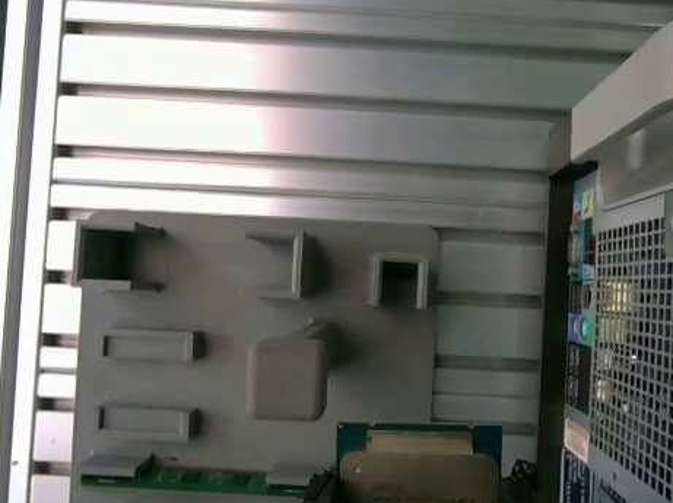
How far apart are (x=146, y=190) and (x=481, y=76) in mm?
222

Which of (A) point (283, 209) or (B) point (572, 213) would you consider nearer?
(B) point (572, 213)

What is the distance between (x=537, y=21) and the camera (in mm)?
360

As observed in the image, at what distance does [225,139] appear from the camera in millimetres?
372

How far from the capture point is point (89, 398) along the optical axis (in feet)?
1.18

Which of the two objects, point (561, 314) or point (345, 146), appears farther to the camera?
point (345, 146)

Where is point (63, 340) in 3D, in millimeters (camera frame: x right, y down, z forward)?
(-171, 56, 374)

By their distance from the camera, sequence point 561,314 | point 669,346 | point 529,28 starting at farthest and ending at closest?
point 529,28
point 561,314
point 669,346

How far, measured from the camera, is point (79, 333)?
1.197ft

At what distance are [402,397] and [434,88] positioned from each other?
19.4 cm

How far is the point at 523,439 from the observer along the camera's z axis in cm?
34.7

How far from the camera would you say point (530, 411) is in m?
0.35

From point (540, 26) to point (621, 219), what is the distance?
0.16 m

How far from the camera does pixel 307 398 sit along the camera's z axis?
0.701 ft

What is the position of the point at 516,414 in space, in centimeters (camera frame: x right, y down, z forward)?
(11.2, 10.2, 34.9)

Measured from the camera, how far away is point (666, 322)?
0.22 m

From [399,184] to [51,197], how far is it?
219mm

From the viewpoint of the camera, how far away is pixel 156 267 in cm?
36.5

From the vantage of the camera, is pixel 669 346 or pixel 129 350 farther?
pixel 129 350

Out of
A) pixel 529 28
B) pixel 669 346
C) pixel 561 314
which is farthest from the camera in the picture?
pixel 529 28

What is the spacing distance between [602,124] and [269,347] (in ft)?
0.59

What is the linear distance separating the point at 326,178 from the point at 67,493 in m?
0.25

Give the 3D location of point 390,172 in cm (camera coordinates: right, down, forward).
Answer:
(3.4, -4.9, 36.3)
